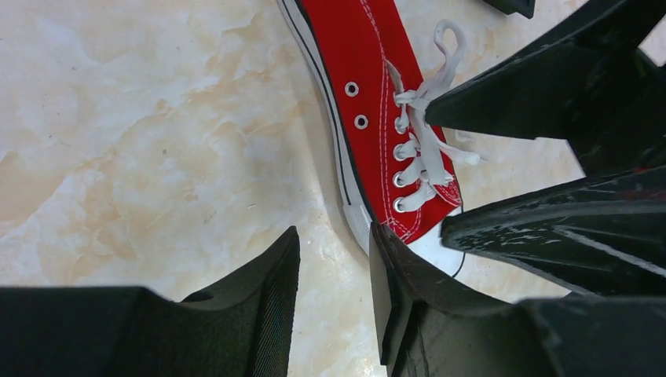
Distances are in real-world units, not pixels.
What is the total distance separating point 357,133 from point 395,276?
4.57 inches

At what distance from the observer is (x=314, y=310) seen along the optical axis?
234 millimetres

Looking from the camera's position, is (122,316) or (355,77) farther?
(355,77)

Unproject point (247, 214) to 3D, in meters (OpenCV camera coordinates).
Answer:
(-0.056, 0.016, 0.211)

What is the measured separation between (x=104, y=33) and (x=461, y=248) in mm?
203

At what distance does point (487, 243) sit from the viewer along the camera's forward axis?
12.1 cm

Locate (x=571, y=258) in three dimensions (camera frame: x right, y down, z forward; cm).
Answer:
(8.5, 2.5, 12.3)

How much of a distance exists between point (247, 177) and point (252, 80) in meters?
0.060

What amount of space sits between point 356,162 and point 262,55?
91mm

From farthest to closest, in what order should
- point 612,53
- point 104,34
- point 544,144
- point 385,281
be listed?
point 544,144 > point 104,34 > point 612,53 > point 385,281

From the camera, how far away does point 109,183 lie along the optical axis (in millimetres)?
178

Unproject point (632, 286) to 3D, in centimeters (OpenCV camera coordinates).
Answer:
(10.6, 3.5, 12.1)

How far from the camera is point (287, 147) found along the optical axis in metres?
0.221

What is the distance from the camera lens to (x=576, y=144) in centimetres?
17.3

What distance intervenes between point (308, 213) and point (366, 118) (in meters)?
0.076

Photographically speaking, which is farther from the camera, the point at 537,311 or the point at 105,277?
the point at 105,277

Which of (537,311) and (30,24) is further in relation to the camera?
(30,24)

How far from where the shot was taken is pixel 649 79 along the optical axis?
139mm

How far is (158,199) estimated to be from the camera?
188mm

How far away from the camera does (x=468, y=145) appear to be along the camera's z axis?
29.4cm

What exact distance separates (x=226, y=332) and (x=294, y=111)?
180mm

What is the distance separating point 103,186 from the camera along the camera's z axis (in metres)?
0.177

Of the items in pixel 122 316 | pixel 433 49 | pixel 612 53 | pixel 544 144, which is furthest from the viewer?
pixel 544 144
